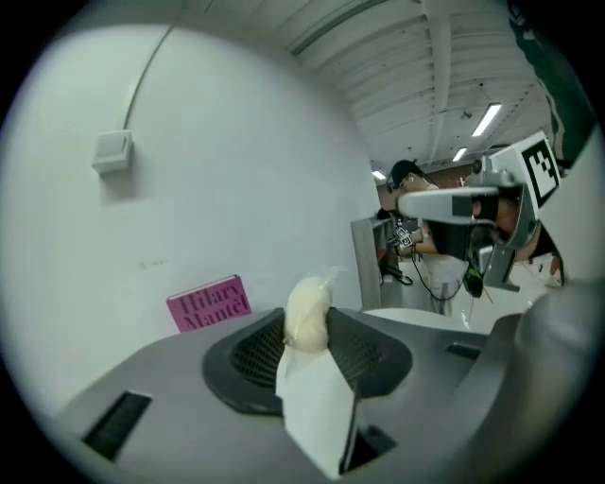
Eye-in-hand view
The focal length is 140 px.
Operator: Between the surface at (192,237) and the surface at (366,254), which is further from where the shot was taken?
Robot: The surface at (366,254) is farther.
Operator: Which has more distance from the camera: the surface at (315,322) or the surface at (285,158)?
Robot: the surface at (285,158)
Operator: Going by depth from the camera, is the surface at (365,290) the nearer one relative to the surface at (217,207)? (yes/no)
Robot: no
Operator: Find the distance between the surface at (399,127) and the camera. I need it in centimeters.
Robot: Estimated at 183.3 centimetres.
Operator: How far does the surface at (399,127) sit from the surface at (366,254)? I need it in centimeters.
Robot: The distance is about 270.3 centimetres.
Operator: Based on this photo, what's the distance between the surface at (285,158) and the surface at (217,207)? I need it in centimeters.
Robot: Best guess: 35.1 centimetres.
